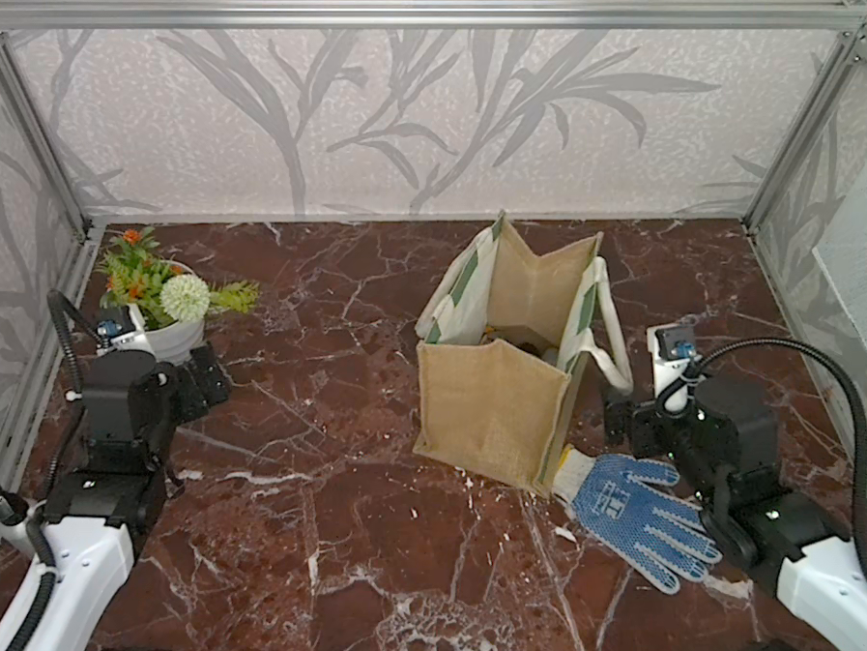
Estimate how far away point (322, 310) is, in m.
1.119
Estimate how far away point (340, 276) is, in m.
1.160
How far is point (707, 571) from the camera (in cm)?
85.7
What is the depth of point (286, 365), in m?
1.054
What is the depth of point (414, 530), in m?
0.889
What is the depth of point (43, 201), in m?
1.177
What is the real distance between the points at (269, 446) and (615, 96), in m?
0.732
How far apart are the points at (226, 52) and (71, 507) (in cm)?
68.7
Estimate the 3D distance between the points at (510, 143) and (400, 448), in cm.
52.9
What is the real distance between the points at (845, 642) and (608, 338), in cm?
43.9
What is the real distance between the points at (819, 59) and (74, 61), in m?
1.086
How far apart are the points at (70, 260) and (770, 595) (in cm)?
112.9
